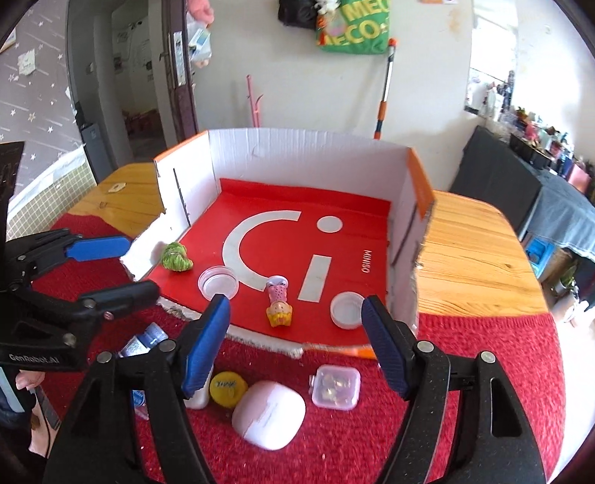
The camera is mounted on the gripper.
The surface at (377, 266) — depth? It's roughly 242 mm from the lens.
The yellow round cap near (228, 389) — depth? It's roughly 143 mm from the lens.
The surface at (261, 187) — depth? It's roughly 322 mm from the lens.
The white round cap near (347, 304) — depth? It's roughly 208 mm from the lens.
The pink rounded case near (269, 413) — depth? It's roughly 120 mm from the lens.
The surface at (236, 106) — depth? It's roughly 1069 mm from the lens.
